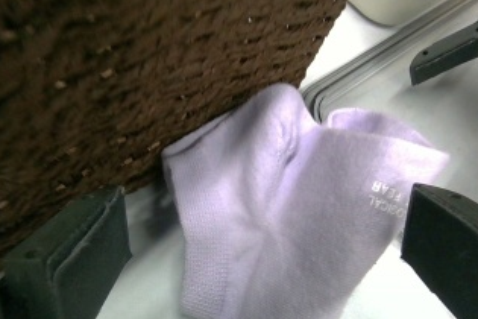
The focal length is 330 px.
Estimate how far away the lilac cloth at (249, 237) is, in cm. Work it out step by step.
Actual size ~ 10.1 cm
Opposite edges: (197, 316), (335, 111)
Size in pixels = sqrt((335 - 197)**2 + (316 - 111)**2) = 247 px
Distance from the camera = focal length * actual size / size in pixels = 330 * 10.1 / 247 = 13.5 cm
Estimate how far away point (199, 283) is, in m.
0.131
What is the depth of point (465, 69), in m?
0.237
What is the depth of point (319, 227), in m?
0.110
